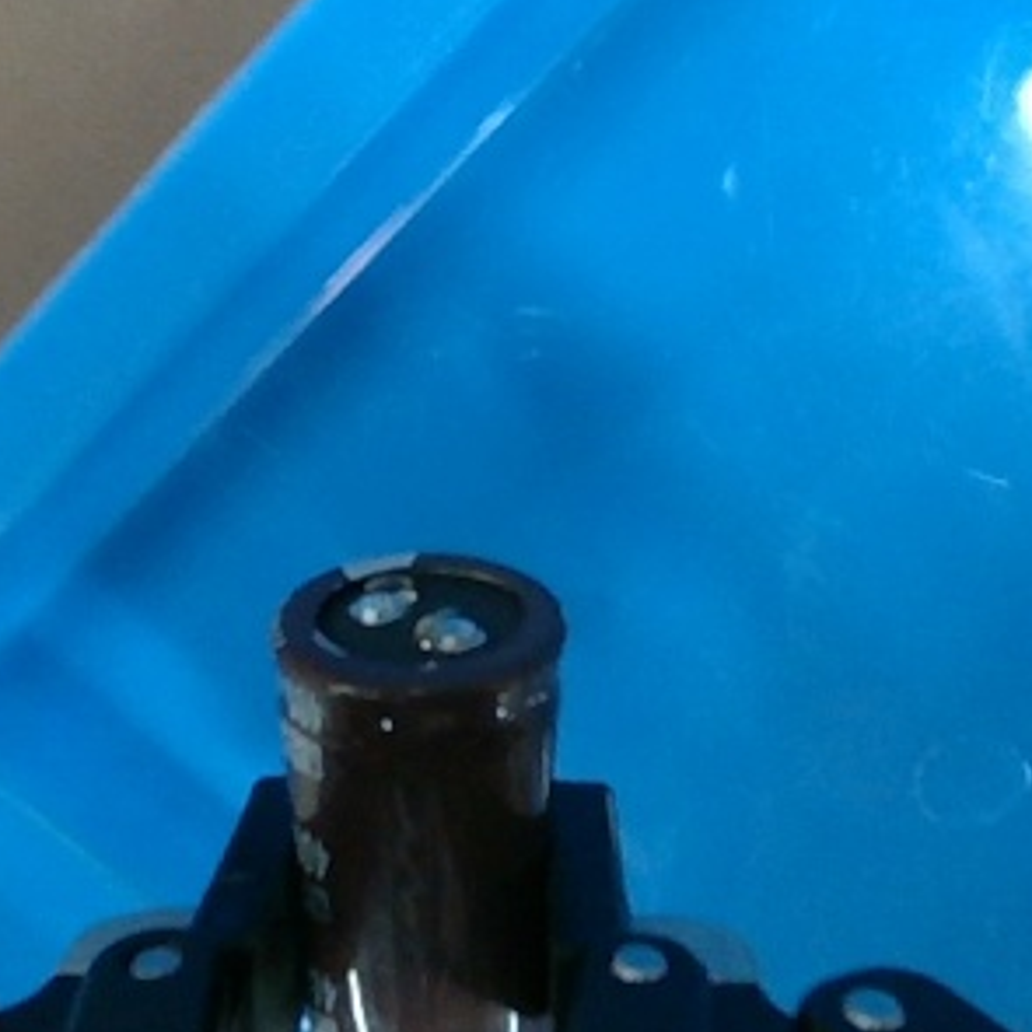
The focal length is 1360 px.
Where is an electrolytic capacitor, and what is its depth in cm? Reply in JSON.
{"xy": [414, 659], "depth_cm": 13.1}
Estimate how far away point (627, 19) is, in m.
0.16
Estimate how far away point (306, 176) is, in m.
0.14
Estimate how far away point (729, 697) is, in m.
0.19
